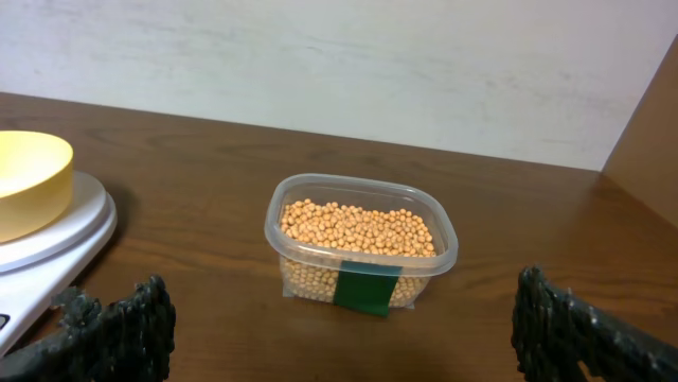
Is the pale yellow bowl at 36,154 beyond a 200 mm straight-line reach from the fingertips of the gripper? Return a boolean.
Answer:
true
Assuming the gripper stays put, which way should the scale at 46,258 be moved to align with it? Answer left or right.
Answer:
right
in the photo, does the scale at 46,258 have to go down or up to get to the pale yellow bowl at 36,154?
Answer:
up
